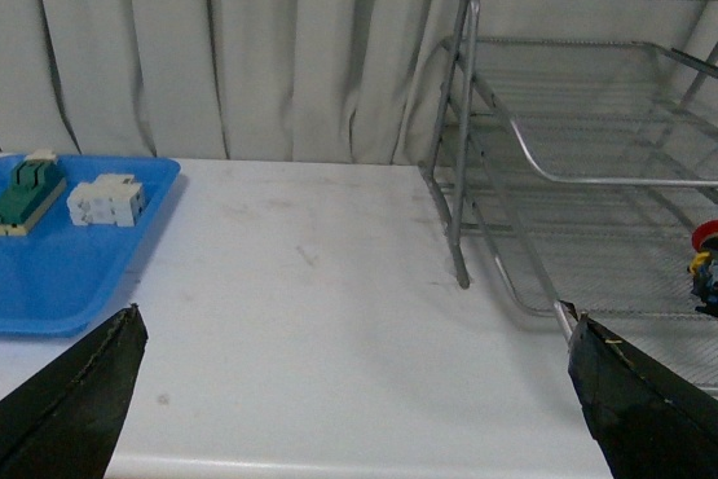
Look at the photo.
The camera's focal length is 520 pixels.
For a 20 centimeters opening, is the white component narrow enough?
Yes
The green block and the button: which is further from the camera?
The green block
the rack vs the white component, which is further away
The white component
